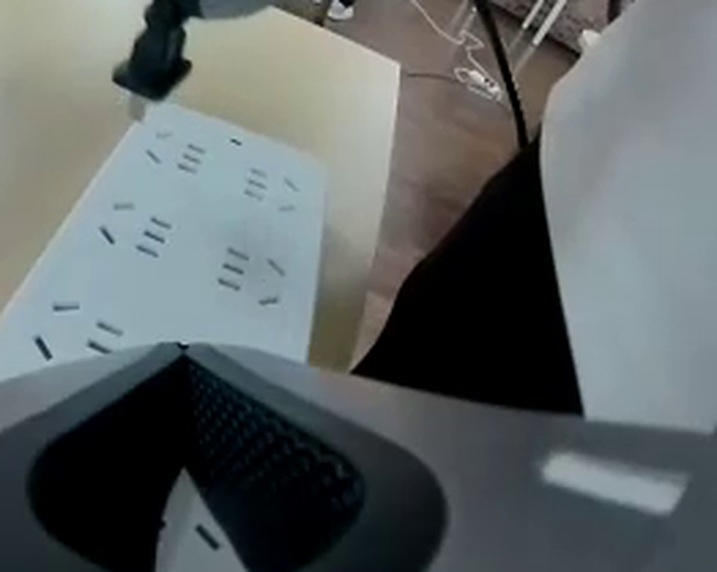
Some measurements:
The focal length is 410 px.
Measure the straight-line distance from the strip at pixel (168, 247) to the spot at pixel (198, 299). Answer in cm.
I'd say 2.1 cm.
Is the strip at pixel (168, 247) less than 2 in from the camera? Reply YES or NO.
NO
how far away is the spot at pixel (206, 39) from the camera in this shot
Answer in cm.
Looks like 25.0 cm.
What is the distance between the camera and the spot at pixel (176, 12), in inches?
It's roughly 3.4 in from the lens.
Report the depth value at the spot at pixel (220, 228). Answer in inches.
Approximately 5.7 in.
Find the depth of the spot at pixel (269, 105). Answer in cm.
Roughly 24.3 cm.
